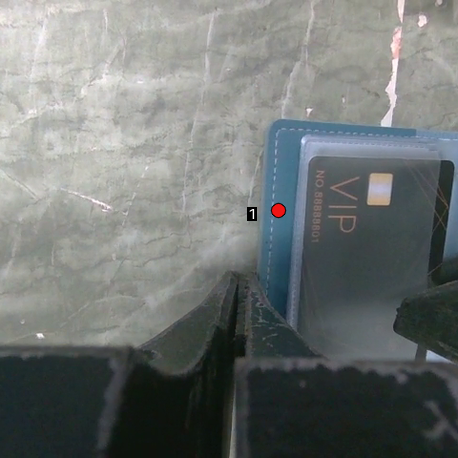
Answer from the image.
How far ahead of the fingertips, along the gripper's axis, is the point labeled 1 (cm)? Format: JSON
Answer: {"result_cm": 1.8}
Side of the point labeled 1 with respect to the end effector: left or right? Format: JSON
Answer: {"result": "right"}
